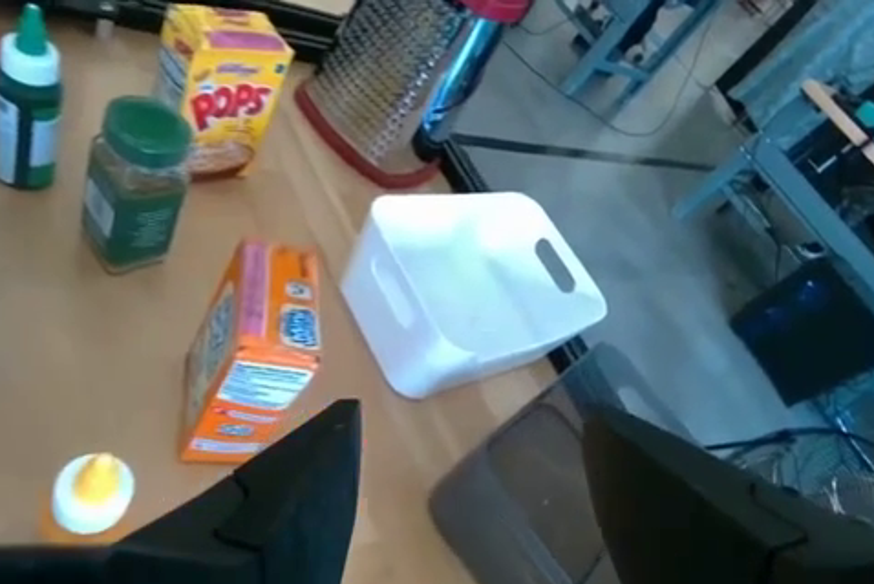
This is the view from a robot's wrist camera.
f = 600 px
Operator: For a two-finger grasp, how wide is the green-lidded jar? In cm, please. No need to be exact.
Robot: 5
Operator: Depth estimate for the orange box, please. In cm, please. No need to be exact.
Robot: 26
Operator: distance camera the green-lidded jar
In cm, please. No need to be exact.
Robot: 33
